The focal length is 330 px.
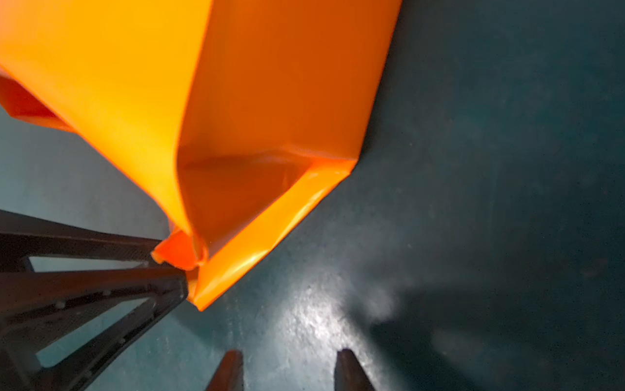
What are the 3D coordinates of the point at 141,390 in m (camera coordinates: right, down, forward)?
(-0.095, 0.101, 0.178)

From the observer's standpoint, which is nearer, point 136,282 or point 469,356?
point 469,356

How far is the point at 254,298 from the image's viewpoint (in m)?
0.138

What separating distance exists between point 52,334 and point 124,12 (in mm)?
129

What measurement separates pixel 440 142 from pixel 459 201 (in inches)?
0.69

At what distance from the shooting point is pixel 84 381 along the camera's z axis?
125 millimetres

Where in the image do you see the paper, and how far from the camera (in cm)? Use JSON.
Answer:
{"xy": [158, 25], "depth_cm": 4.5}

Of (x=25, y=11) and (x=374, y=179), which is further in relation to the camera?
(x=374, y=179)

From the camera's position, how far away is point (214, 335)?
150 millimetres

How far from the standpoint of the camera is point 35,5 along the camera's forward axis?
0.065 metres

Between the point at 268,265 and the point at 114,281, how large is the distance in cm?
6.1

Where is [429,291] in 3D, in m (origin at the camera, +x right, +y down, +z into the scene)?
(0.035, 0.027, 0.104)

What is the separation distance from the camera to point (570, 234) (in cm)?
8.8

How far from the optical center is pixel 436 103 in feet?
0.340

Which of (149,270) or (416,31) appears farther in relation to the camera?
(149,270)

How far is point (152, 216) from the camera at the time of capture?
0.175 m

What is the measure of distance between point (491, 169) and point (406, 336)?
5.4 cm

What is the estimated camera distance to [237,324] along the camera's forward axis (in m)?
0.143
